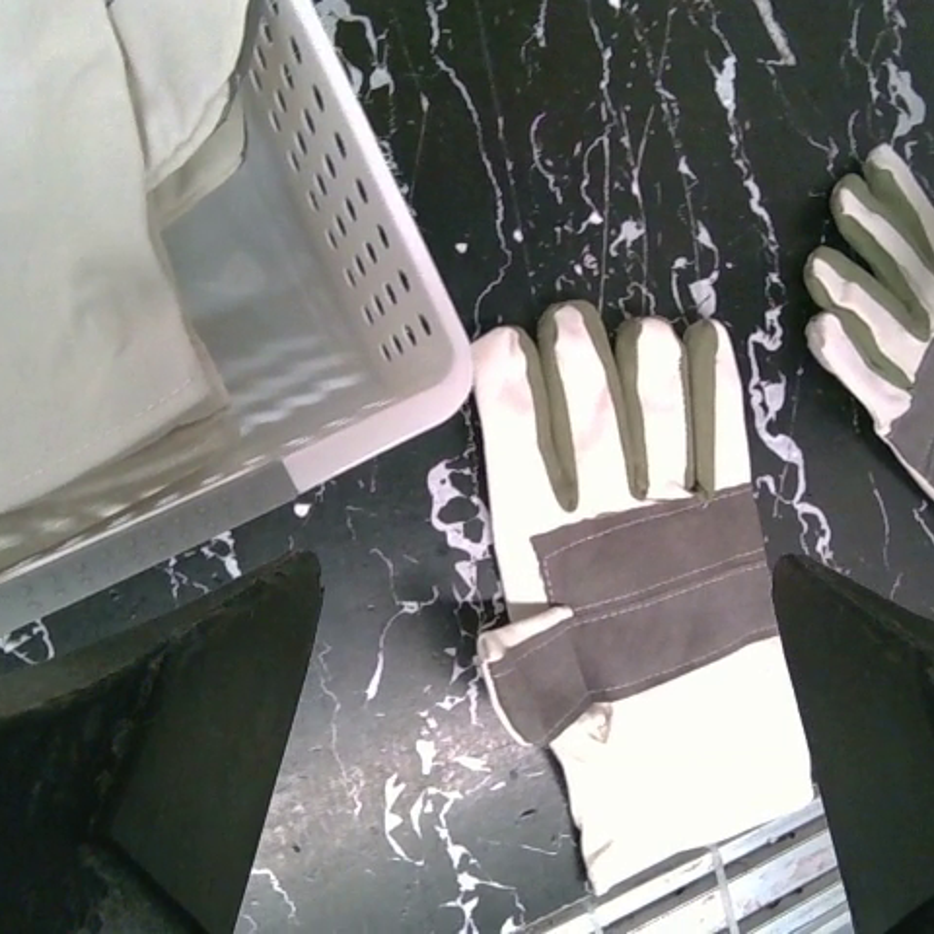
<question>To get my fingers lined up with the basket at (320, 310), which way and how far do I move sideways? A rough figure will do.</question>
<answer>That's 0.09 metres to the left.</answer>
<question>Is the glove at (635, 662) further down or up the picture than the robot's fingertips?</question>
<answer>In the picture, the glove at (635, 662) appears further down.</answer>
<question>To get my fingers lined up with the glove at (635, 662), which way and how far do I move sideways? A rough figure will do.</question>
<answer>That's 0.04 metres to the right.</answer>
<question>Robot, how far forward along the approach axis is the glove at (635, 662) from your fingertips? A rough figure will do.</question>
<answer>Roughly 0.07 metres ahead of the tips.</answer>
